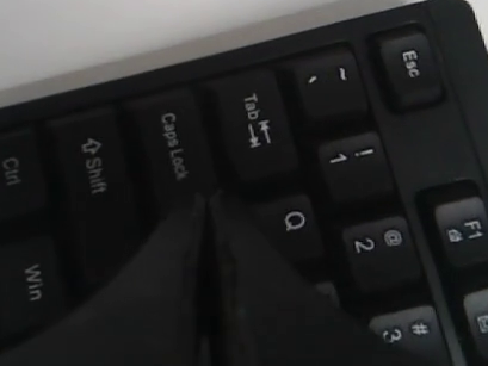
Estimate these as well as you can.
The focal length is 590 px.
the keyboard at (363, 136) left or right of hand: Right
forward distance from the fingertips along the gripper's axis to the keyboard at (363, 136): 2 cm
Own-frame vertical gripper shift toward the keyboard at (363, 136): Up
